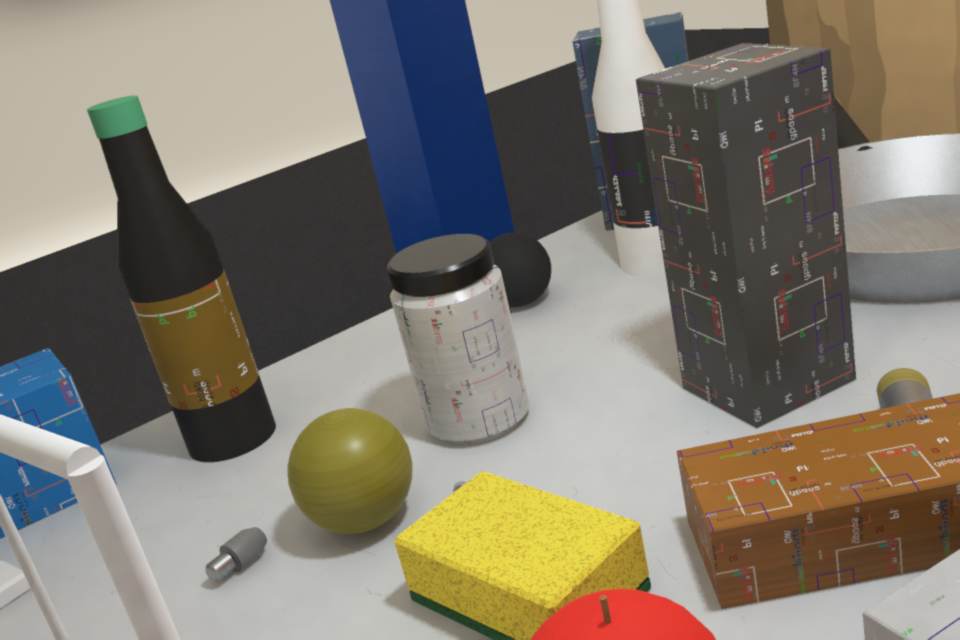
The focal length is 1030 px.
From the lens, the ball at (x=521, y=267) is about 75.7 centimeters away.
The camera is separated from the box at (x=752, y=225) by 52.3 centimeters.
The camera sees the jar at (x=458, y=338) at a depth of 58.2 centimeters.
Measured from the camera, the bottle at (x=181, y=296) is 62.1 centimeters away.
